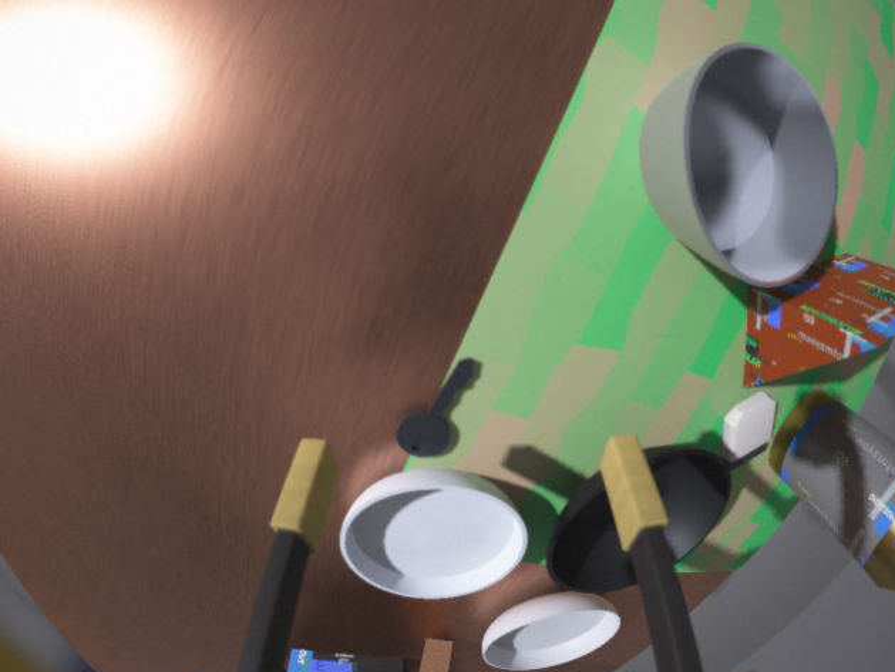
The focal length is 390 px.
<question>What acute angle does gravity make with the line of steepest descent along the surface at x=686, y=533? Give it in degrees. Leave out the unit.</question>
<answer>29</answer>
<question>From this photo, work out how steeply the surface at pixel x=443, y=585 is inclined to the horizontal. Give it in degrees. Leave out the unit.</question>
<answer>78</answer>
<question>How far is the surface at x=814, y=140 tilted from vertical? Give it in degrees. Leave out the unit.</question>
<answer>6</answer>
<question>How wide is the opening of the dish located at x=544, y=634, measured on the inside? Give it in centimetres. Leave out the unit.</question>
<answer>10.3</answer>
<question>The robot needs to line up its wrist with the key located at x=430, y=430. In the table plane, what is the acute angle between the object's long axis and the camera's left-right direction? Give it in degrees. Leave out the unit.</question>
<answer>51</answer>
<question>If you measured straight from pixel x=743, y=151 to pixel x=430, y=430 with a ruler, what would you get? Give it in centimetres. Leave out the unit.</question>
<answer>18.7</answer>
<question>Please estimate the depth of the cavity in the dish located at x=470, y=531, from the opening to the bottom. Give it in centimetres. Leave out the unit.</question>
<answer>1.2</answer>
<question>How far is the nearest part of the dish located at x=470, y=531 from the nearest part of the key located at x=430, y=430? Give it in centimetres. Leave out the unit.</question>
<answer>0.7</answer>
